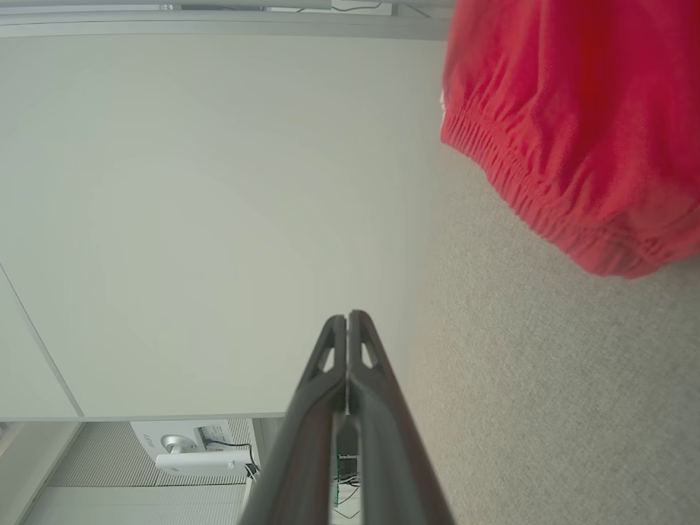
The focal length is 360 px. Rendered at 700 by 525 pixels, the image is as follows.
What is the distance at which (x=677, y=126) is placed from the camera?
0.094 meters

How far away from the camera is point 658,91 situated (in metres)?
0.097

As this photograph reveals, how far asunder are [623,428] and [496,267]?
131 millimetres

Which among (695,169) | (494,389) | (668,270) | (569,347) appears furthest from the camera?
(494,389)

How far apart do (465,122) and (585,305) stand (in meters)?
0.109

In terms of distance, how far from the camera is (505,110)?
13.2 cm

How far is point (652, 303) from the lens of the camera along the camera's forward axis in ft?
0.471

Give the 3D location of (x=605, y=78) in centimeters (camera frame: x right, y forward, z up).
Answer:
(7.7, 10.6, 5.6)

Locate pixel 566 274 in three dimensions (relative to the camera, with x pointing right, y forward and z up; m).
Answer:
(0.116, 0.193, -0.007)

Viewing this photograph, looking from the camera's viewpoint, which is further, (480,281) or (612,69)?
(480,281)

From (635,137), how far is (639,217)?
0.023 metres

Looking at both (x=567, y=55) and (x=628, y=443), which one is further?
(x=628, y=443)

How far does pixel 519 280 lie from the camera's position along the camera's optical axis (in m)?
0.237

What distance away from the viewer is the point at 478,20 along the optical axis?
5.50 inches

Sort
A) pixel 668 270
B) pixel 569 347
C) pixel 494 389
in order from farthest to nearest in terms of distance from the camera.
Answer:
pixel 494 389 → pixel 569 347 → pixel 668 270

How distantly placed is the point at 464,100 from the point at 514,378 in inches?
7.32

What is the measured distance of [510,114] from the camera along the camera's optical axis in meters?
0.130

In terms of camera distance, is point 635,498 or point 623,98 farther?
point 635,498

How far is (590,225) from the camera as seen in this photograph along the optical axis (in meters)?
0.111

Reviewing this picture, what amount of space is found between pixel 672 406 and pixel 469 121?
5.43 inches

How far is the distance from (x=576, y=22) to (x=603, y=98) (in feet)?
0.080

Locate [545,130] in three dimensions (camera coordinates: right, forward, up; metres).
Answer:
(0.063, 0.115, 0.042)

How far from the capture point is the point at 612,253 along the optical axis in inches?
4.57
